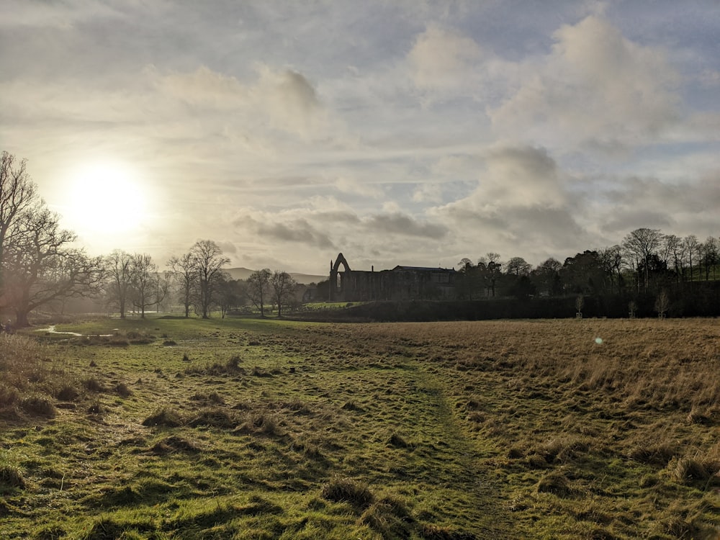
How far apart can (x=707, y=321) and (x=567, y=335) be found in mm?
21604

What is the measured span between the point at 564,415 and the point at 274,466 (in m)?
11.3

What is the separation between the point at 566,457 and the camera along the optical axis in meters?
11.9

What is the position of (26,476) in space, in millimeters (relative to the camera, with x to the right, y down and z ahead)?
(-6458, 3992, 8227)

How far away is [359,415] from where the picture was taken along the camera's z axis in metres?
16.3

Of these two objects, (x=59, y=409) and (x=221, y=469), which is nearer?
(x=221, y=469)

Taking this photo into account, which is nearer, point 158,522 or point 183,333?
point 158,522

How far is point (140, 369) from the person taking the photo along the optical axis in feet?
77.3

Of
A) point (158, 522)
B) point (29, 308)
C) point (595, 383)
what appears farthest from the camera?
point (29, 308)

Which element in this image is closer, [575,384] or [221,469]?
[221,469]

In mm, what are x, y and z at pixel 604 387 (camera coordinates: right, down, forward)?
(10764, 5184, 18719)

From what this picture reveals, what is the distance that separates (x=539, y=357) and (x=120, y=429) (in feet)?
75.8

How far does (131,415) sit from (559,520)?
12.5 meters

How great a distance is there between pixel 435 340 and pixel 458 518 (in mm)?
31987

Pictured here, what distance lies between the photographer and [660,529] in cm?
827

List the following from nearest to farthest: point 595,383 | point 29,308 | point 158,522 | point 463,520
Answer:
point 158,522 → point 463,520 → point 595,383 → point 29,308

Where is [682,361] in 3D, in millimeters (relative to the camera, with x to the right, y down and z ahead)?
(16260, 4596, 21453)

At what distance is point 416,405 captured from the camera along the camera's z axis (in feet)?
59.9

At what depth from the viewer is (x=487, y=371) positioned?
2527 centimetres

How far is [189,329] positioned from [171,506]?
167ft

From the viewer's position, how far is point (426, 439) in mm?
13953

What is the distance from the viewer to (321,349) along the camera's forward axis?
1443 inches

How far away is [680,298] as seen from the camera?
2977 inches
